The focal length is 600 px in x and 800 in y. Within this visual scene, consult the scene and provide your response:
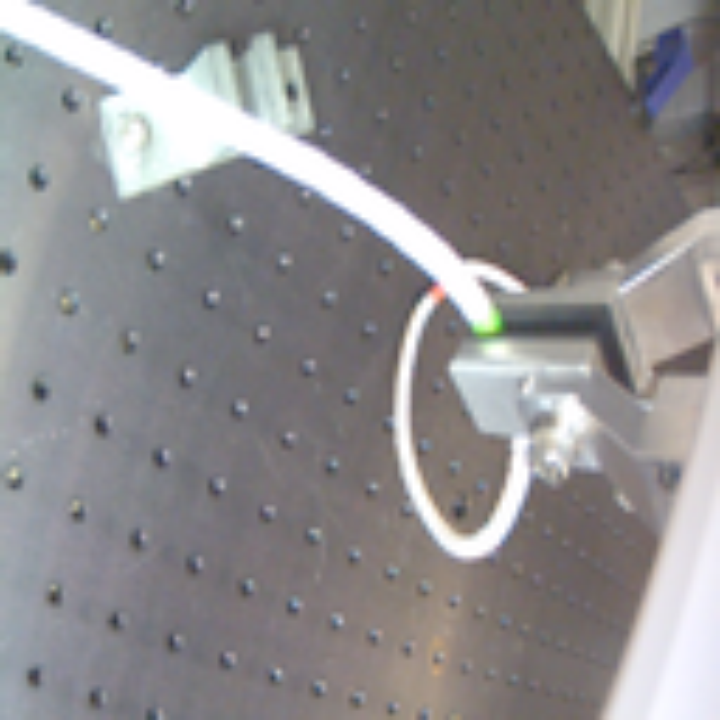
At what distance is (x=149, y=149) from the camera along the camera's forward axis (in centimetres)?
21.4

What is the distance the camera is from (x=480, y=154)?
1.077 feet

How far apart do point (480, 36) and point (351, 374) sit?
0.176 meters

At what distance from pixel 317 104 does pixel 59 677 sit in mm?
210

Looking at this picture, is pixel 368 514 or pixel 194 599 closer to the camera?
pixel 194 599

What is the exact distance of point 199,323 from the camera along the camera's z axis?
0.756ft

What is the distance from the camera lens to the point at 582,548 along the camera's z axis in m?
0.395

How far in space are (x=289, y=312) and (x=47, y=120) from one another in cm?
11.6

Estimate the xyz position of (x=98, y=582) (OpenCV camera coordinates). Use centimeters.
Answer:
(-9.6, 6.1, 20.4)

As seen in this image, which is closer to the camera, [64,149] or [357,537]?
[64,149]

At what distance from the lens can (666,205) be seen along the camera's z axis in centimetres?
48.6

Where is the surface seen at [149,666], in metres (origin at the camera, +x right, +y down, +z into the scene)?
(-0.081, 0.089, 0.215)

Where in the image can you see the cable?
(312, 177)

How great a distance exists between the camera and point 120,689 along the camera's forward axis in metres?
0.208

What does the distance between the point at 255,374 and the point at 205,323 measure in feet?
0.090

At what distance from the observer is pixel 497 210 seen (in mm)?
337

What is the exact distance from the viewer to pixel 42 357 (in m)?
0.193

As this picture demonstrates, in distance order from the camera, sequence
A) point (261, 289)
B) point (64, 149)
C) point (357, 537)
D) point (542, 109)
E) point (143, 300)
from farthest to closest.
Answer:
point (542, 109)
point (357, 537)
point (261, 289)
point (143, 300)
point (64, 149)
